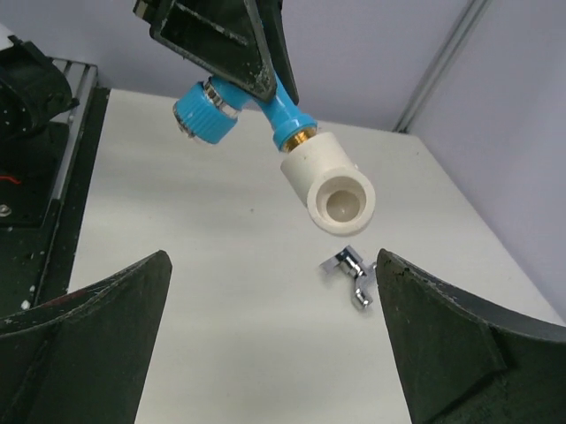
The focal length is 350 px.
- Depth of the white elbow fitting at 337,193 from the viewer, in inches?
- The camera is 7.3 inches from the white elbow fitting at 337,193.
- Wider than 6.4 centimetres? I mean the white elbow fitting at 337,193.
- No
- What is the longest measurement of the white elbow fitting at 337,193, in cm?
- Looks like 5.7 centimetres.
